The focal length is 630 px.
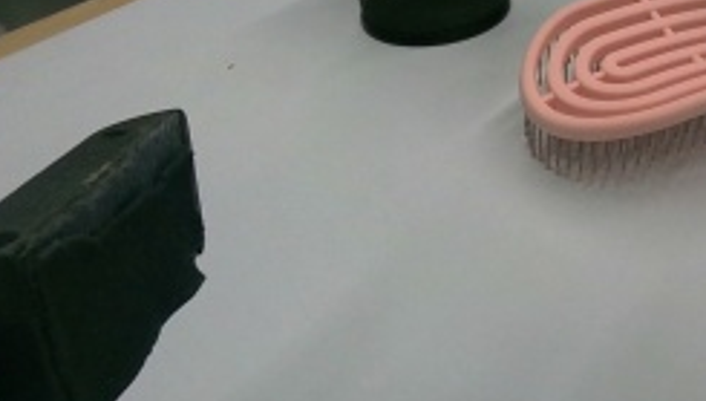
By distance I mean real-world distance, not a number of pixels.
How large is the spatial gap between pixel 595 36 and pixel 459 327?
12.3 cm

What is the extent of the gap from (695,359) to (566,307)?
3.7cm

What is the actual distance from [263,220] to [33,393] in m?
0.167

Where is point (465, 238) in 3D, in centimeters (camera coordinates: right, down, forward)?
(3.9, 1.3, 21.1)

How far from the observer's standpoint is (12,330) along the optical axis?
0.227 feet

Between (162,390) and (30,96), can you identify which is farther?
(30,96)

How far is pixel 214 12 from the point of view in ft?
1.310

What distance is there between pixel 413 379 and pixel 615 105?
0.110 metres

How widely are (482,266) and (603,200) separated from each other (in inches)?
2.02

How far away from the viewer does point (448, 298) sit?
0.193 metres

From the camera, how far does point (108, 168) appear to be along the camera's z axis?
0.081 metres

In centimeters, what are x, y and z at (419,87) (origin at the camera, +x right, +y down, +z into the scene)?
(3.1, -5.2, 28.7)

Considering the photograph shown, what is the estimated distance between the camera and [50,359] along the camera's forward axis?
71 mm

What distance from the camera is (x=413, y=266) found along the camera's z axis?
205 millimetres

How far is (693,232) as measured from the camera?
0.626ft

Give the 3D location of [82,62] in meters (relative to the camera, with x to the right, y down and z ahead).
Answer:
(-0.155, -0.080, 0.378)

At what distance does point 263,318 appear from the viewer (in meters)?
0.203

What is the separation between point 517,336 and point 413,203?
68 millimetres

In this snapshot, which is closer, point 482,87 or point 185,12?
point 482,87

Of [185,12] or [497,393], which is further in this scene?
[185,12]

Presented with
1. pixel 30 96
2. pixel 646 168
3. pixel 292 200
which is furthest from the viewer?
pixel 30 96

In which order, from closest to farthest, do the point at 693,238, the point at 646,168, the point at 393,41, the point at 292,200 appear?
the point at 693,238 → the point at 646,168 → the point at 292,200 → the point at 393,41

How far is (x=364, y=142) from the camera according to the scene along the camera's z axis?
263 millimetres
